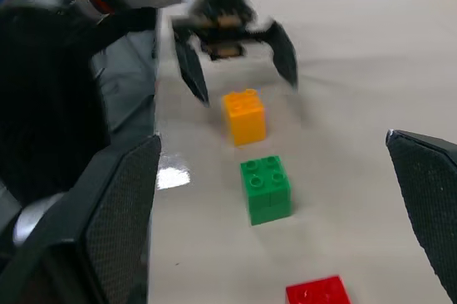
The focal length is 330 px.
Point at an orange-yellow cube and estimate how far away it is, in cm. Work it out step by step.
Location: (243, 107)
Opposite edges: (240, 93), (252, 142)
Apparent span = √((252 - 240)² + (142 - 93)²) = 50 px
Actual span ≈ 4.6 cm
Distance = focal length · actual span / apparent span = 330 · 4.6 / 50 = 30.4 cm
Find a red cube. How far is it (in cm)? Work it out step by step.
Location: (326, 292)
Opposite edges: (286, 291), (345, 291)
Apparent span = 345 - 286 = 59 px
Actual span ≈ 3.1 cm
Distance = focal length · actual span / apparent span = 330 · 3.1 / 59 = 17.3 cm
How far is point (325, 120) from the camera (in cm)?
31.7
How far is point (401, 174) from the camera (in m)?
0.093
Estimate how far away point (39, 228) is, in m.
0.058
